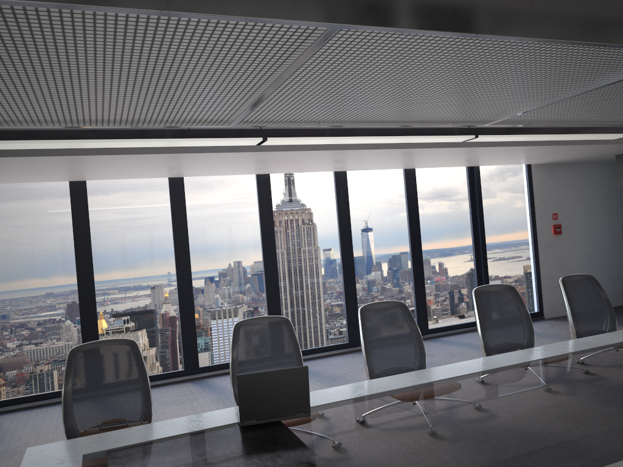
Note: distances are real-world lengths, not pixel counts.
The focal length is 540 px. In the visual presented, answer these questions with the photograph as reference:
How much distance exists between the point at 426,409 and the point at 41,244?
5.16m

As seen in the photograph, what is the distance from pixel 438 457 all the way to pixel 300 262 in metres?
5.30

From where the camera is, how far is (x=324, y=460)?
226cm

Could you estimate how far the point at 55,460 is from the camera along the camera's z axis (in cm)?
250

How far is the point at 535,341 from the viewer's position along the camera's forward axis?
7335 mm

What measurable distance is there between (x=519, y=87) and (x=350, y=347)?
559 cm

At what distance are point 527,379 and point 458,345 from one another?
14.6ft

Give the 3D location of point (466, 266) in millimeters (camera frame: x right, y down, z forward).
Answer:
(2434, 510, 8447)

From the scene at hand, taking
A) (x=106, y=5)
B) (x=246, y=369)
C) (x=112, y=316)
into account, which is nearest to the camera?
(x=106, y=5)

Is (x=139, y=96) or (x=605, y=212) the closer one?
(x=139, y=96)

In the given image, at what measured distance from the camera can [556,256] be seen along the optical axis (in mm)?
9010

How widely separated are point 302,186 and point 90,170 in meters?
2.90

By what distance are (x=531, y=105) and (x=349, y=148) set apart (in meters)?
2.72

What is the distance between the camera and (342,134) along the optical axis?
4396 mm

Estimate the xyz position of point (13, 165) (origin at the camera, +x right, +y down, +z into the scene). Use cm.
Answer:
(-267, -61, 483)

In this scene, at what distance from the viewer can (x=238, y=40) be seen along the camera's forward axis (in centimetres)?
167

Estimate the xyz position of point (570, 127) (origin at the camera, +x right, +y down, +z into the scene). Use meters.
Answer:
(2.55, -1.04, 5.31)

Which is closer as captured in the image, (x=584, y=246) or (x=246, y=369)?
(x=246, y=369)

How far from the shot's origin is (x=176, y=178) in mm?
6843

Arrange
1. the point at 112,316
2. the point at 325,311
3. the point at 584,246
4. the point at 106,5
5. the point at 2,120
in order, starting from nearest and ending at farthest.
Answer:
the point at 106,5
the point at 2,120
the point at 112,316
the point at 325,311
the point at 584,246

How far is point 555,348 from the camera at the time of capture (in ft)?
12.5

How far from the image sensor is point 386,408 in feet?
9.37

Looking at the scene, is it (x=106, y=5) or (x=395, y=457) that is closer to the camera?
(x=106, y=5)
